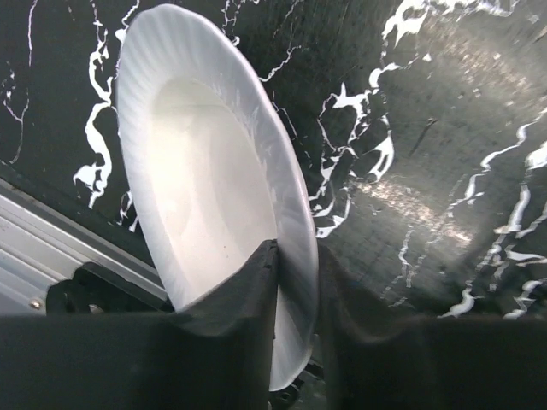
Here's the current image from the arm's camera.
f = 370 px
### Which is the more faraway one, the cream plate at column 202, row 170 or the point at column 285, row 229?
cream plate at column 202, row 170

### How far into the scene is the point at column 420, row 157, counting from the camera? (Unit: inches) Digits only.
8.2

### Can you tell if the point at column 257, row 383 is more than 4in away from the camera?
nope

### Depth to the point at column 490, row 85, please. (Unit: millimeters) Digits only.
187

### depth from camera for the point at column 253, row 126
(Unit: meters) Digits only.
0.125

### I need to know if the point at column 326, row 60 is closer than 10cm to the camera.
nope

